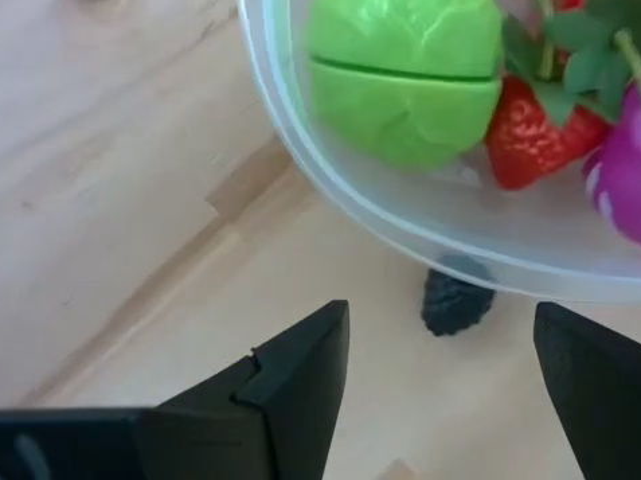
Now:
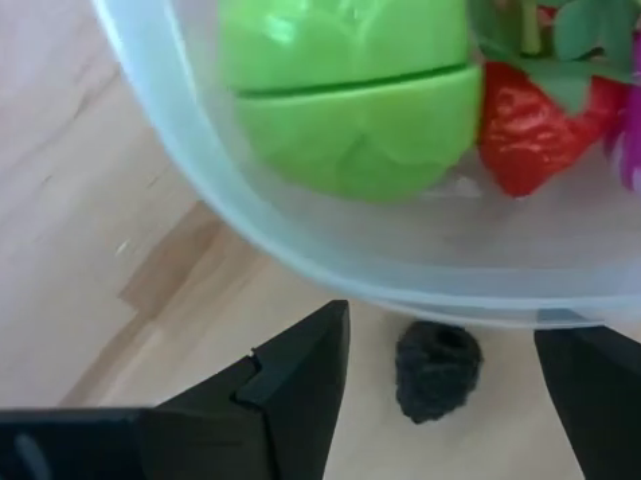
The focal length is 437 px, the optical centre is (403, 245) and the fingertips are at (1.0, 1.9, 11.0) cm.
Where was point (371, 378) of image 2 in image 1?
[404, 296]
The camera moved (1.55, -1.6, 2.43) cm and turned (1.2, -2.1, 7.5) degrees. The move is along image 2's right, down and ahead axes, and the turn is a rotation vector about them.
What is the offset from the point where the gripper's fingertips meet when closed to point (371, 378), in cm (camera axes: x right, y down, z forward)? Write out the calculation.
Match in image 1: (404, 296)
Lens distortion: small
Without the rotation = (404, 296) rotated by (-1.2, 2.1, -7.5) degrees = (427, 304)
Disparity in y = 304 - 378 = -74 px
Pixels from centre = 304 - 245 = 59 px
Depth = (focal length × move down - pixels from centre × move ahead) / disparity = (437 × (-1.6) - 59 × 2.43) / (-74) = (-699.2 - 143.37) / (-74) = -842.57 / (-74) = 11.4 cm
Right of the camera = (x - centre x) × depth / focal length = (371 - 403) × 11.4 / 437 = -0.8 cm
Down from the camera = (y - centre y) × depth / focal length = (378 - 245) × 11.4 / 437 = 3.5 cm
Offset = (right, down, depth) - fingertips = (-0.8, 3.5, 11.4) - (1.0, 1.9, 11.0) = (-1.8, 1.6, 0.4) cm
Between the fingers? maybe
